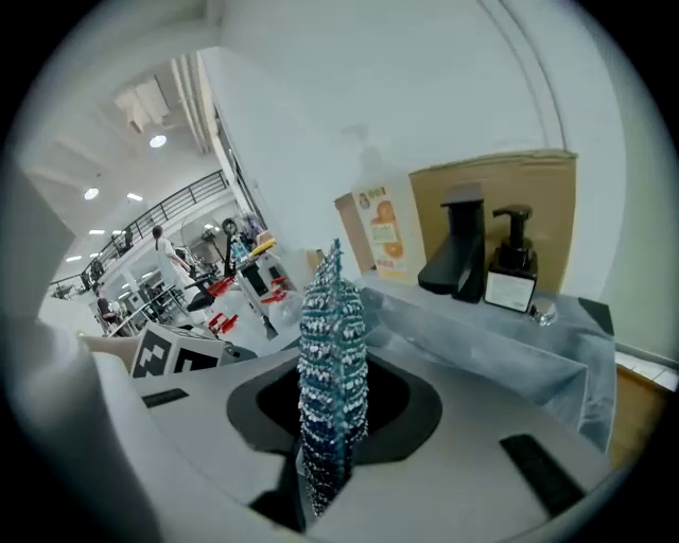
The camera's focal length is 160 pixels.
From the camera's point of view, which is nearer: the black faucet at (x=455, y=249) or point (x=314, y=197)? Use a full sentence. From the camera's viewpoint, the closer of the black faucet at (x=455, y=249) and point (x=314, y=197) is the black faucet at (x=455, y=249).
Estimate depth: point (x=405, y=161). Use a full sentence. Seen from the camera, point (x=405, y=161) lies at a depth of 29cm.
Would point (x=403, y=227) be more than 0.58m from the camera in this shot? no
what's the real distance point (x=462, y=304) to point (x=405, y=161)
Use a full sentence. The direct distance between point (x=462, y=304) and point (x=405, y=161) works out to 30cm.
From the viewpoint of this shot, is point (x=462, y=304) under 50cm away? yes
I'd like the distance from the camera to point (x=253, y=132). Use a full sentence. The camera sees point (x=253, y=132) at a depth of 81cm.
